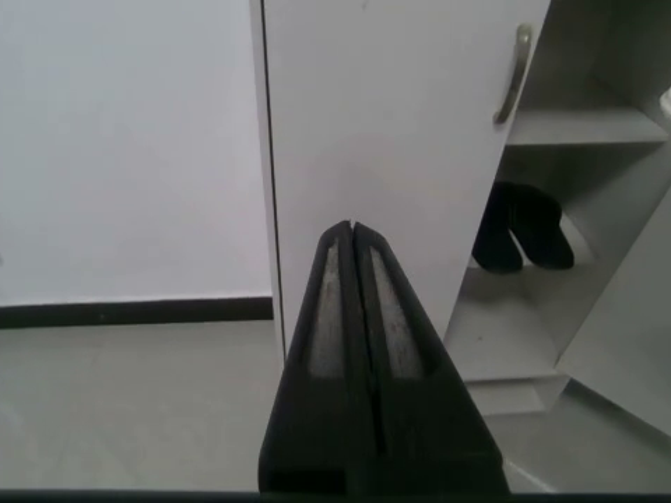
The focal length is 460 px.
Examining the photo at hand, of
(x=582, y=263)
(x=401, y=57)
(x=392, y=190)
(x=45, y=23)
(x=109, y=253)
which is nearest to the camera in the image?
(x=401, y=57)

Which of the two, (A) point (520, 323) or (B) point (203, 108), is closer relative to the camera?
(B) point (203, 108)

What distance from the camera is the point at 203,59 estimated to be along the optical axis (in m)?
0.58

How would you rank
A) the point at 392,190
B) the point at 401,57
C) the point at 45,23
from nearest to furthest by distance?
the point at 401,57 < the point at 392,190 < the point at 45,23

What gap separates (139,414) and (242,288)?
0.914ft

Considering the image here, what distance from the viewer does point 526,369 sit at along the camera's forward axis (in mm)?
726

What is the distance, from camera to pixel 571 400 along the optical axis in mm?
843

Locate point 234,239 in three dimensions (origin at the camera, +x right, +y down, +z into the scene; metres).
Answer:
(-0.173, -0.020, 0.782)

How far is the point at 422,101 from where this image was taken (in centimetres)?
38.9

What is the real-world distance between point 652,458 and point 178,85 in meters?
0.94

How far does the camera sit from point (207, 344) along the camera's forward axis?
2.834ft

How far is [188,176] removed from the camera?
0.69 meters

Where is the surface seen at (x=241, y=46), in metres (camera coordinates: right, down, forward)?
(-0.118, -0.256, 0.573)

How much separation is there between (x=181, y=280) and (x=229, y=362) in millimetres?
176

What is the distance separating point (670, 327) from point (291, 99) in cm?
52.9

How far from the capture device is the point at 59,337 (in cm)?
85.9

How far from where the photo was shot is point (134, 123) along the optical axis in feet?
2.06

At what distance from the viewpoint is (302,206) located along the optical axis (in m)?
0.44

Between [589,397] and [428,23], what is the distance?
77.2 cm

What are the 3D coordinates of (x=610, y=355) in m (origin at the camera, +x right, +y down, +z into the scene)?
(0.377, 0.143, 0.646)

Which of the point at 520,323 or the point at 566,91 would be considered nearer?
the point at 566,91

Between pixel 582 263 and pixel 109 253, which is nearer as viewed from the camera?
pixel 582 263

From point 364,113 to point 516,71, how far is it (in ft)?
0.41
